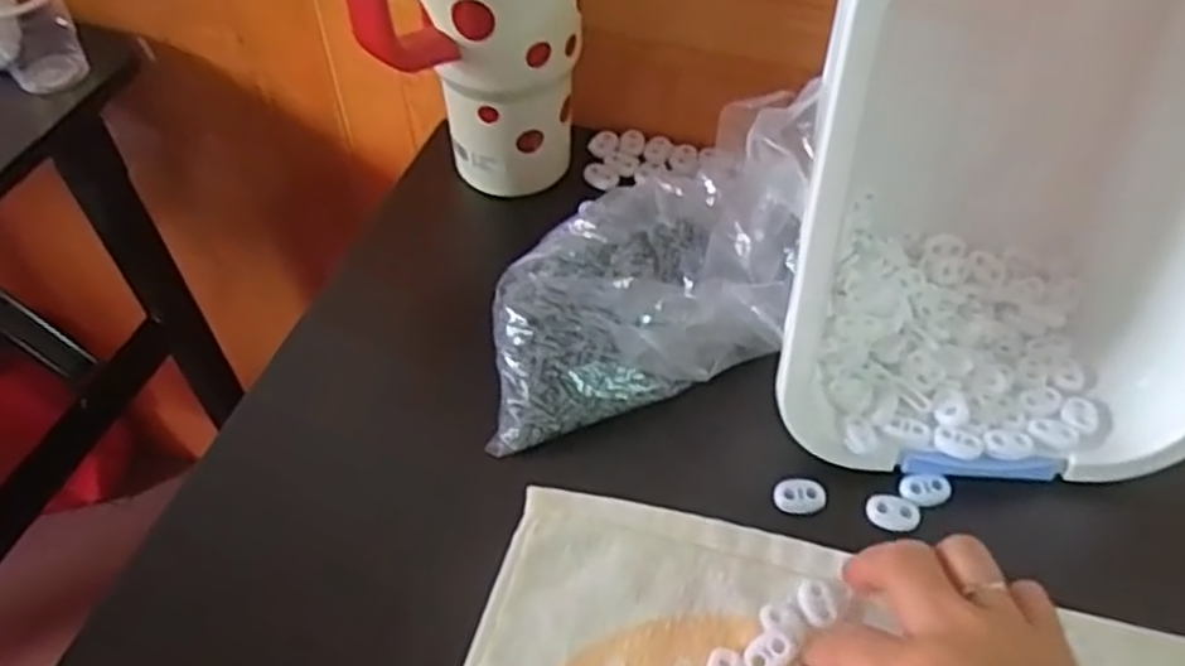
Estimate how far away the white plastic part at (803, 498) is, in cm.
41.0
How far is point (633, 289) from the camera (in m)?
0.373
